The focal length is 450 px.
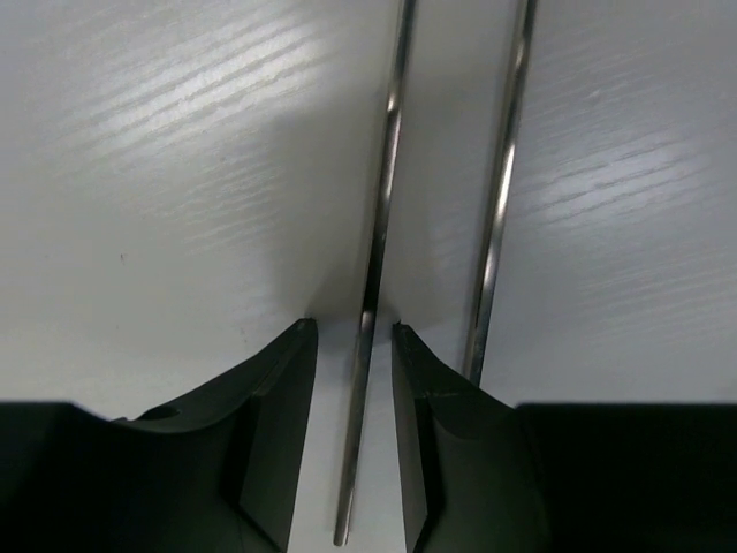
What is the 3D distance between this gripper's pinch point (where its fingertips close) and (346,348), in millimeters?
8

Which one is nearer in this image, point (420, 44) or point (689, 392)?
point (420, 44)

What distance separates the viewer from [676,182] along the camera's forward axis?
128mm

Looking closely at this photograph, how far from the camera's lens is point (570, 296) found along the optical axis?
0.481 ft

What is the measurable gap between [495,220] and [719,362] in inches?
4.16

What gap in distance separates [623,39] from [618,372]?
11.0 centimetres

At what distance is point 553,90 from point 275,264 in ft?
0.30

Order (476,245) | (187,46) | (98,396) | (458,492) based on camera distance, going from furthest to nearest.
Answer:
(98,396)
(476,245)
(187,46)
(458,492)

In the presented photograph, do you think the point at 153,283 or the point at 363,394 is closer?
the point at 153,283

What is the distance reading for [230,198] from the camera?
0.13 metres

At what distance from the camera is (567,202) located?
13.0cm

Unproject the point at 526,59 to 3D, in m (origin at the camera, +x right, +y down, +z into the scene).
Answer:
(0.039, -0.055, 0.112)

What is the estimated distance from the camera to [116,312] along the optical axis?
0.14 meters

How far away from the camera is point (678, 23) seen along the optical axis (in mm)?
109

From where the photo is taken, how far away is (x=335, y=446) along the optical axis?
178 millimetres

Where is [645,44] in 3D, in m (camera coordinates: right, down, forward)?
(0.069, -0.058, 0.111)

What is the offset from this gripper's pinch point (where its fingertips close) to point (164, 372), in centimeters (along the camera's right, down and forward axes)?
(-6.6, 1.6, 0.8)

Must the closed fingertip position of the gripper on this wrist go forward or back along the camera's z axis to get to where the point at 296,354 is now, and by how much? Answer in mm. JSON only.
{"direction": "back", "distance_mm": 35}

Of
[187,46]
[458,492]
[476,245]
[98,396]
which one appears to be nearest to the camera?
[458,492]

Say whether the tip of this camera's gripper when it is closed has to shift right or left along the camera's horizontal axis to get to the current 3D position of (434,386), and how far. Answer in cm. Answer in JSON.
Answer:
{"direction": "right", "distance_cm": 1.9}

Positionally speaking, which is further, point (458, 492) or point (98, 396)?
point (98, 396)

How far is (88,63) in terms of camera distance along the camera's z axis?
11.0cm

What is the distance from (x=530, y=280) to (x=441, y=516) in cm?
9.5

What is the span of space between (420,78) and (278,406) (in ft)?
0.28

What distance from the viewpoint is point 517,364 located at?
160mm

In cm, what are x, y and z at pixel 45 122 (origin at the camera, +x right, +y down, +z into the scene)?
(-8.4, -4.1, 11.6)

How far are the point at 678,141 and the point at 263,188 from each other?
0.12 m
